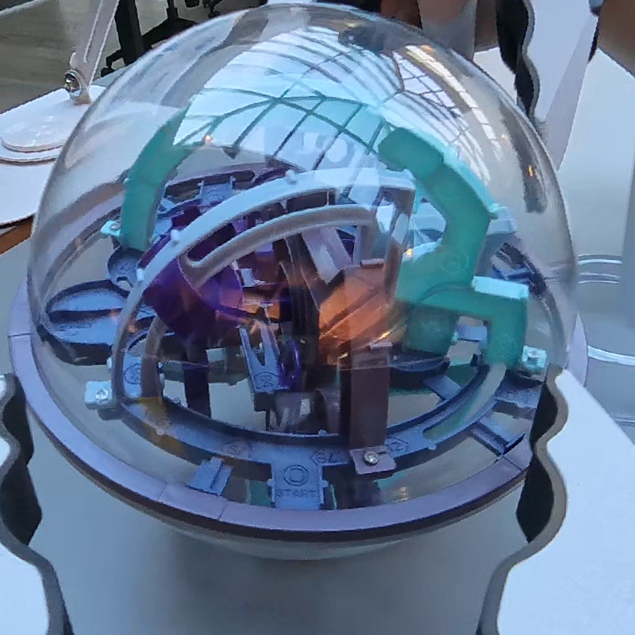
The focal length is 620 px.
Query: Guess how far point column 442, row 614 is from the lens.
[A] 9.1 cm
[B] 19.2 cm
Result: B
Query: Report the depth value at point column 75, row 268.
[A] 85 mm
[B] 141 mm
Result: B
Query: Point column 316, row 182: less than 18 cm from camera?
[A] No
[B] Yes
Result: B
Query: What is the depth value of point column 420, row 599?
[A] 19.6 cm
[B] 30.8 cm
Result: A
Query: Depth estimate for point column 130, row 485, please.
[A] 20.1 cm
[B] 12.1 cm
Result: B
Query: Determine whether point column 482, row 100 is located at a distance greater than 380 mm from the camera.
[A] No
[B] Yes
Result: A
